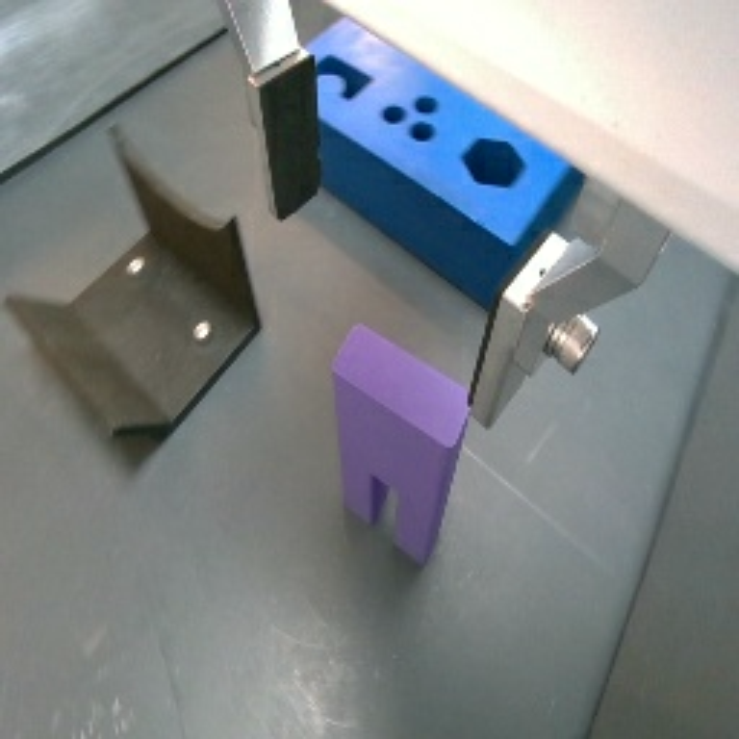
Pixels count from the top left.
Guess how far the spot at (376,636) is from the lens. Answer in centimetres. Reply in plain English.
Along the camera's viewing axis, the spot at (376,636) is 22.5 cm out.

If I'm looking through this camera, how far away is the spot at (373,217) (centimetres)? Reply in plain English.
The spot at (373,217) appears at a camera distance of 35.2 cm.

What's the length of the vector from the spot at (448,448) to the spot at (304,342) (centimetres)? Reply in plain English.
The segment joining the spot at (448,448) and the spot at (304,342) has a length of 16.7 cm.

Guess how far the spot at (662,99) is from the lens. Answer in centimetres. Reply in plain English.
The spot at (662,99) sits 6.3 cm from the camera.

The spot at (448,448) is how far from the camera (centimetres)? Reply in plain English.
The distance between the lens and the spot at (448,448) is 15.9 cm.

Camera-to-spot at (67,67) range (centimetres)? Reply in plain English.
The depth of the spot at (67,67) is 41.6 cm.

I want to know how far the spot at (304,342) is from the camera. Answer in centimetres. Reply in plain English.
Measured from the camera, the spot at (304,342) is 30.8 cm away.

